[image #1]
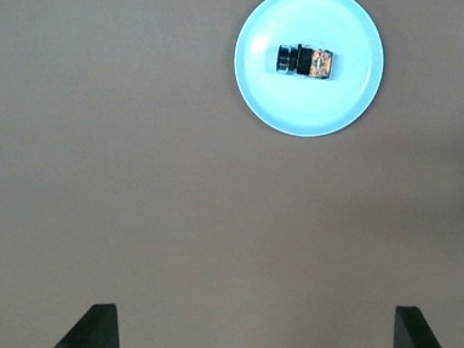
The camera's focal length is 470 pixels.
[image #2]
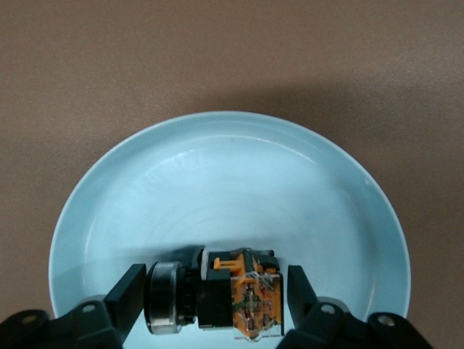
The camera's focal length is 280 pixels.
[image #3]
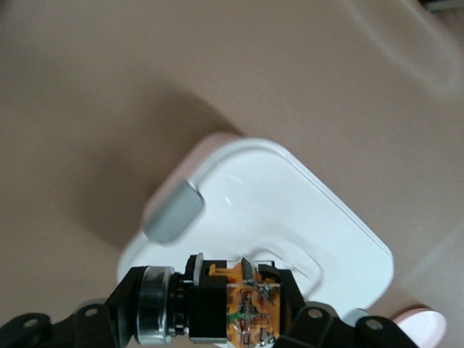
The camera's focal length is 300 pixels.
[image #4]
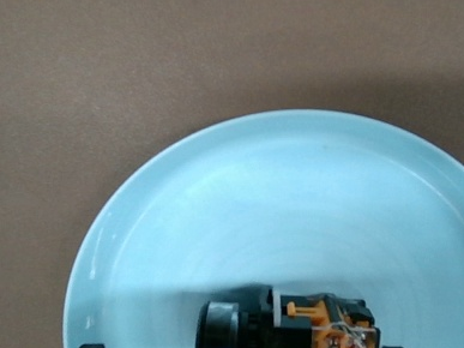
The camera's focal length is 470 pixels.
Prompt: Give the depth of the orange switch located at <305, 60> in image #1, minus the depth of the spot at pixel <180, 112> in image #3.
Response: 0.159 metres

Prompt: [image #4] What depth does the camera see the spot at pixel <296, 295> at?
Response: 0.186 metres

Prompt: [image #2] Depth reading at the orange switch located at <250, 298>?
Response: 0.135 metres

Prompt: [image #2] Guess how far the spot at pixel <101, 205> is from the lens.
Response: 0.147 metres

